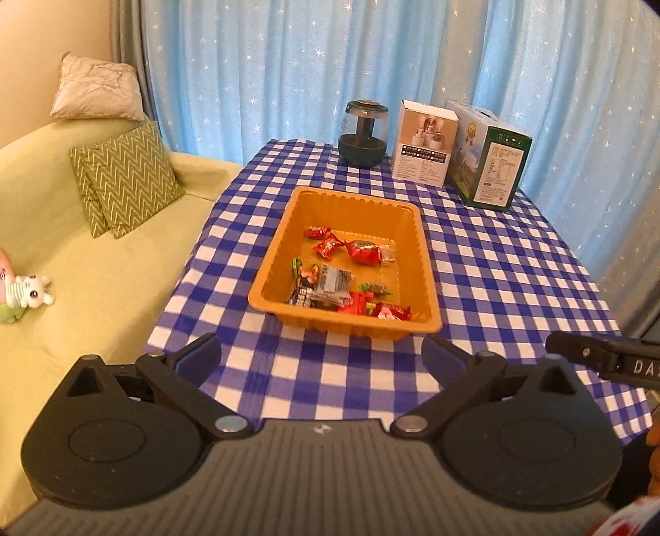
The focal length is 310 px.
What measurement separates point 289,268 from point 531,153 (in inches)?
34.58

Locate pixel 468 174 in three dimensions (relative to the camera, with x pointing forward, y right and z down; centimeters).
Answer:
(63.7, 34.1, -20.1)

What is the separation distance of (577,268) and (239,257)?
0.71m

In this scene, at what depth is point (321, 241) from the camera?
50.7cm

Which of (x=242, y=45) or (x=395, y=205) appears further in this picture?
(x=242, y=45)

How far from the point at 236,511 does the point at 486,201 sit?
0.75 metres

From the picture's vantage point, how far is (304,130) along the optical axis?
1069 millimetres

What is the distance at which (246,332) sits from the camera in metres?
0.36

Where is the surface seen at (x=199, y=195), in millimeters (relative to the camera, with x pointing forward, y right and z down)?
(1228, -525, -282)

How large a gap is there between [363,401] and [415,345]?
10.6cm

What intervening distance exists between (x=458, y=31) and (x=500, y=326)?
30.01 inches

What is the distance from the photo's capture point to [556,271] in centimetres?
50.6

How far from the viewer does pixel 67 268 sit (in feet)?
2.72

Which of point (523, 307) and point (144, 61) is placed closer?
point (523, 307)

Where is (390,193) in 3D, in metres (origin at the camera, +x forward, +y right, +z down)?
(0.662, 0.151, -0.150)

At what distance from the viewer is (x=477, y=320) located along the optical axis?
40.5cm

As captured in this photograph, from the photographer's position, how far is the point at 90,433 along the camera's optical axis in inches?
1.76

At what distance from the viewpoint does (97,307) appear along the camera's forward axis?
0.74 meters

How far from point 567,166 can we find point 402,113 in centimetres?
64.6

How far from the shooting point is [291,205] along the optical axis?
0.47 metres

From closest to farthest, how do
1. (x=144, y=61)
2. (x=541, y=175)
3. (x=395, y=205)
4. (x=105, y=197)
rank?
1. (x=395, y=205)
2. (x=541, y=175)
3. (x=105, y=197)
4. (x=144, y=61)

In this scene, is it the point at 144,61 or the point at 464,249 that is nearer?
the point at 464,249

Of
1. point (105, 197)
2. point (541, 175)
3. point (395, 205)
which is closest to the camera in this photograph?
point (395, 205)
